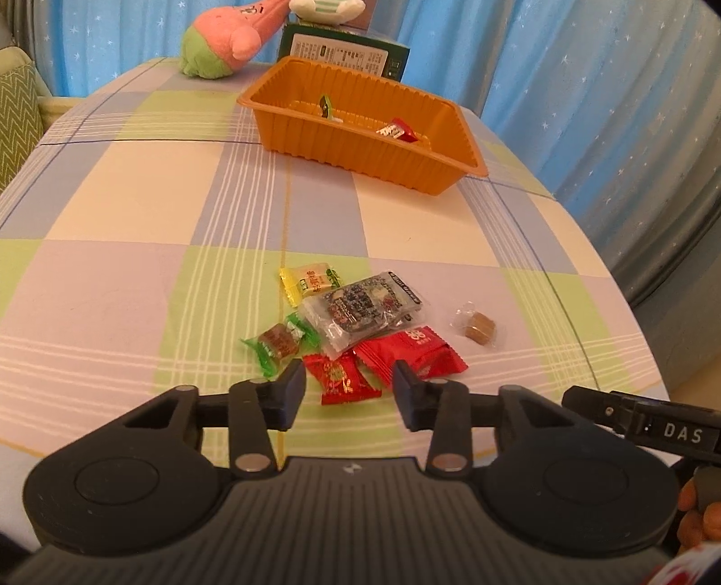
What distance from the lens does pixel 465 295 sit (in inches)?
11.21

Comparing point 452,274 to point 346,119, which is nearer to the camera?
point 452,274

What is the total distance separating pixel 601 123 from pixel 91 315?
1177mm

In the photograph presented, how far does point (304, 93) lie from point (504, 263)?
1.209ft

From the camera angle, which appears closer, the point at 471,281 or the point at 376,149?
the point at 471,281

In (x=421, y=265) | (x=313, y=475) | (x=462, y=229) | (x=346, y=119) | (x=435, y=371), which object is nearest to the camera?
(x=313, y=475)

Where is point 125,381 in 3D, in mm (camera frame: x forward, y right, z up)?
(162, -134, -58)

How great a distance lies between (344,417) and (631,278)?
139.0 cm

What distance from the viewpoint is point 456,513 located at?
0.045 m

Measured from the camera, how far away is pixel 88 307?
181 mm

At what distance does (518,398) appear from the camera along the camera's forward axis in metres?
0.083

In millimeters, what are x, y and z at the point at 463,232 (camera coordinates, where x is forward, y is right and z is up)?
(348, 122, 56)

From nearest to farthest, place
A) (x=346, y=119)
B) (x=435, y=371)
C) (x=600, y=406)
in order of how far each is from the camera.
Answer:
(x=600, y=406), (x=435, y=371), (x=346, y=119)

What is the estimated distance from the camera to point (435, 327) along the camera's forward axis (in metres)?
0.252

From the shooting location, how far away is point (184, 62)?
45.4 cm

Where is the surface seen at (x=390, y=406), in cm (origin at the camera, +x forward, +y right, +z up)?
(20.1, 2.4, -7.7)

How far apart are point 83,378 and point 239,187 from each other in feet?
0.722

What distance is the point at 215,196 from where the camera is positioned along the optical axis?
0.932 ft

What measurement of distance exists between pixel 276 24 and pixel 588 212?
3.589 ft

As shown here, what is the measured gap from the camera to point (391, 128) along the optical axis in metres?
0.384

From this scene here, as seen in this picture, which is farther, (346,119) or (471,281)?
(346,119)

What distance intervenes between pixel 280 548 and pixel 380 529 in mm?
16

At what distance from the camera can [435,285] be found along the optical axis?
0.930 feet
